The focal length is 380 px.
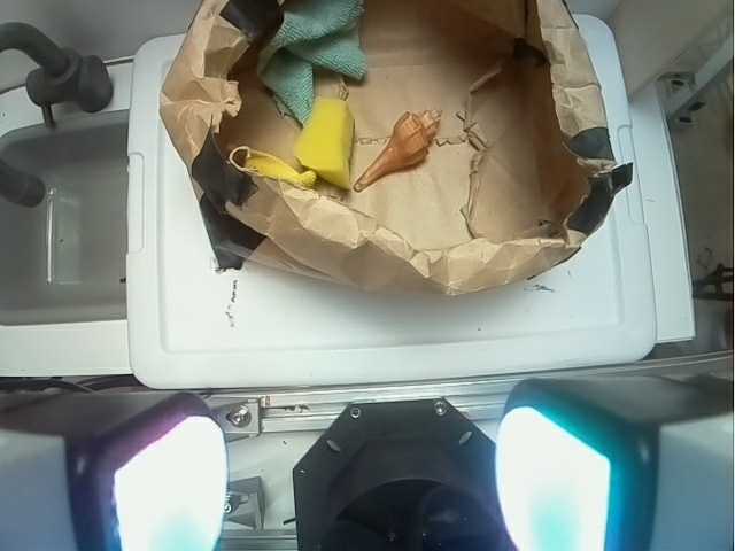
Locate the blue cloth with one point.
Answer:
[316,52]

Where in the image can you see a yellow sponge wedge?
[324,140]

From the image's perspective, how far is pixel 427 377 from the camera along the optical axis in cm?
29.8

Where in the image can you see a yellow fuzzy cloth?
(273, 169)

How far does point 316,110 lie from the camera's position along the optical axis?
281 millimetres

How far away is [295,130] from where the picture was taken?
31.1 centimetres

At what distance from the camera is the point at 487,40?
304 mm

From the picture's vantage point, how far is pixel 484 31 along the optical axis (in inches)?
11.87

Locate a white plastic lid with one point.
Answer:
(402, 327)

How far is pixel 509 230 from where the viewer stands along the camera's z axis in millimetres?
296

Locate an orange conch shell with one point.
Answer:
(399, 148)

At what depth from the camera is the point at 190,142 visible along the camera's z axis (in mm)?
205
